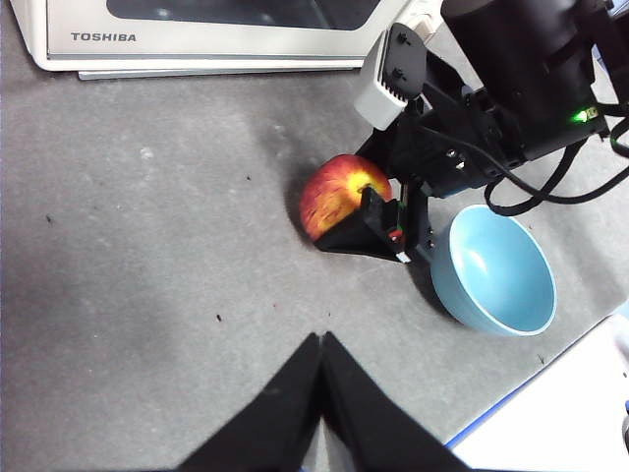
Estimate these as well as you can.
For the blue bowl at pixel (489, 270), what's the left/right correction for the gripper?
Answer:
16.5 cm to the right
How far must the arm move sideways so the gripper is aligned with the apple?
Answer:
0.7 cm to the right
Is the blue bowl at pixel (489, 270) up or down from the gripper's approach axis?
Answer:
down
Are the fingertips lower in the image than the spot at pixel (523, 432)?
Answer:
no
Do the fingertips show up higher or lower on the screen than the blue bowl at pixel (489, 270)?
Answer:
lower
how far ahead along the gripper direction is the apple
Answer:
21.7 cm
